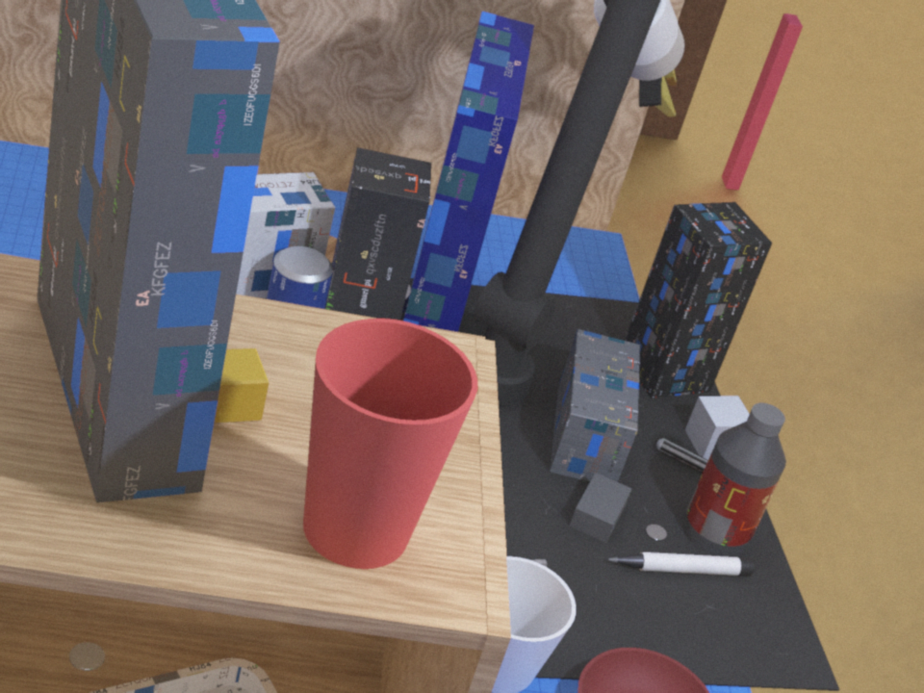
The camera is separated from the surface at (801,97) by 4.1 metres.
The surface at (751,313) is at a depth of 3.3 metres.
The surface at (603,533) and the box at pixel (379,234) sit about 0.3 metres from each other.
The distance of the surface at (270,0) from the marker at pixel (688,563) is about 0.8 metres.
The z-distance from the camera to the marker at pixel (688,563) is 1.4 metres.
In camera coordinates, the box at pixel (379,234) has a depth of 1.4 metres.
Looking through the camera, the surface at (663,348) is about 1.5 metres away.
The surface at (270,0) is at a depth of 1.7 metres.
